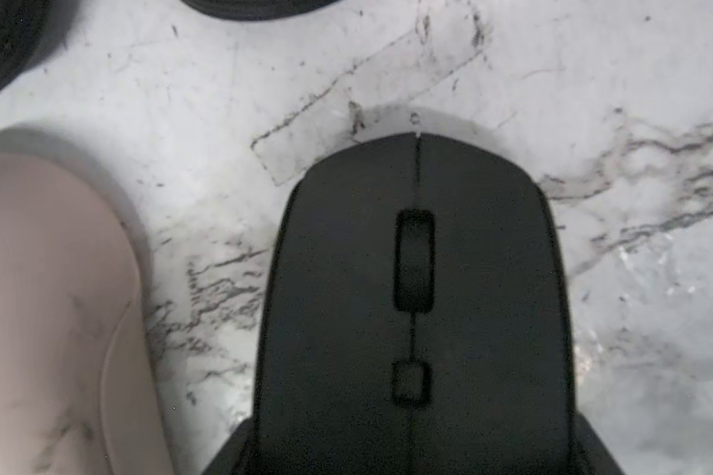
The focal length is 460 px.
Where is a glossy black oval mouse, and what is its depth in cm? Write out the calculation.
Position in the image: (413, 412)
Edge pixels: (257, 373), (571, 373)
Apparent span = 571 - 257 = 314 px
Real span ~ 5.5 cm
Distance from the camera = focal length * real span / apparent span = 460 * 5.5 / 314 = 8.1 cm
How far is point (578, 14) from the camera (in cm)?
10.0
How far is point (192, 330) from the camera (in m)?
0.11
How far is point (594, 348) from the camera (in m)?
0.10
